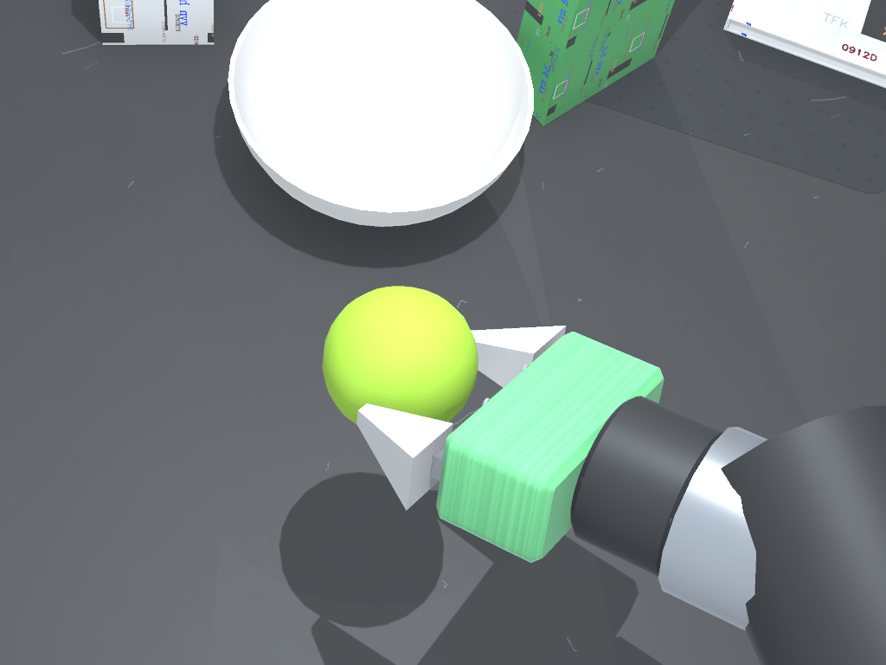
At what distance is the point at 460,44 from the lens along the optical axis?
996 millimetres

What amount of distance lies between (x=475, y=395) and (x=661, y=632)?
168 mm

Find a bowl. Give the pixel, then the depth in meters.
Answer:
(381, 104), 1.008 meters

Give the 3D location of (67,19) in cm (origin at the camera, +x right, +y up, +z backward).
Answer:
(-23.5, 19.6, -101.7)

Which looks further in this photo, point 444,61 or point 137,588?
point 444,61

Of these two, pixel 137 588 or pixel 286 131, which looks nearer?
pixel 137 588

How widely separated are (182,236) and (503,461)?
0.359m

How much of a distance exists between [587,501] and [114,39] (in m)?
0.497

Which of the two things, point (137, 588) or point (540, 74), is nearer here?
point (137, 588)

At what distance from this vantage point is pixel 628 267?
97.5 centimetres

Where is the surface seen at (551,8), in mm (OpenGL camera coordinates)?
(63, 188, -943)

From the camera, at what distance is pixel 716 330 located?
96.0 centimetres

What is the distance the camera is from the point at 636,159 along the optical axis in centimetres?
101.6

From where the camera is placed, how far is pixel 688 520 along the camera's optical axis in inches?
25.29

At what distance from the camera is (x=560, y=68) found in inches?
38.20

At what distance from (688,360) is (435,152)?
0.656ft

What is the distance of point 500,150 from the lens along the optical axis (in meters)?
0.961

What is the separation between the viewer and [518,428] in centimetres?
67.4
